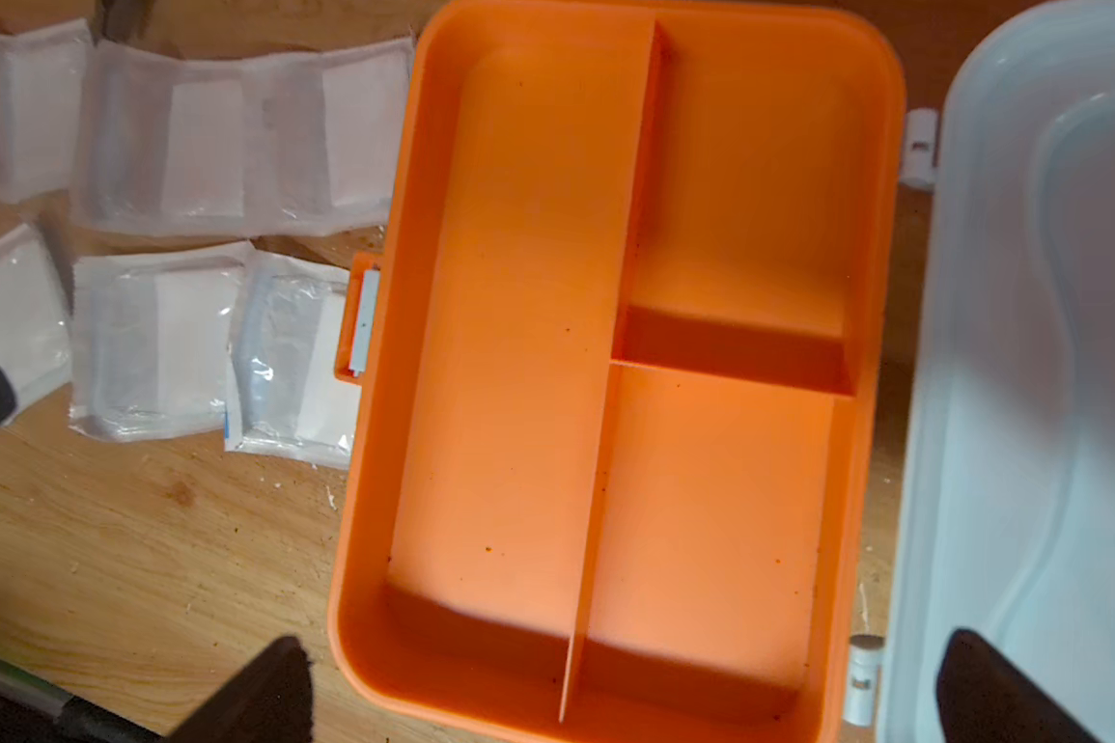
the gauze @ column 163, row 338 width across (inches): 3.5
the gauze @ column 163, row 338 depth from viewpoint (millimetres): 361
